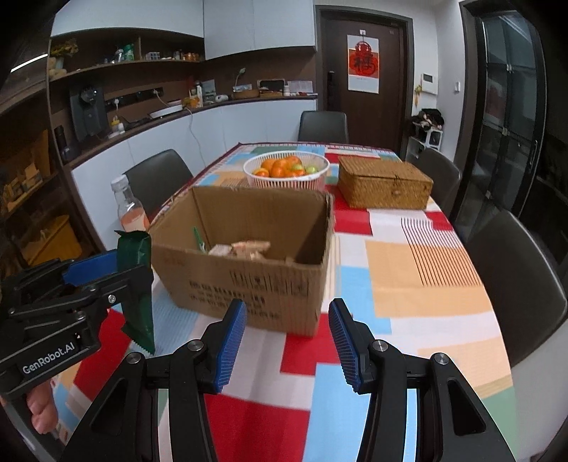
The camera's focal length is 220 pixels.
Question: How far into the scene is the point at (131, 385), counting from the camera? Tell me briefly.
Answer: Looking through the camera, the point at (131, 385) is about 1.9 inches away.

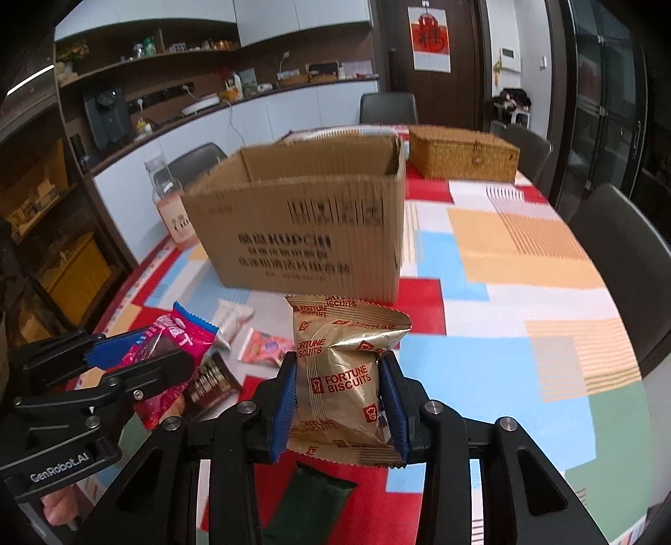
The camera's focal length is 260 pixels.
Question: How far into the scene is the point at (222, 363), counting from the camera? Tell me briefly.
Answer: Looking through the camera, the point at (222, 363) is about 9.7 inches away.

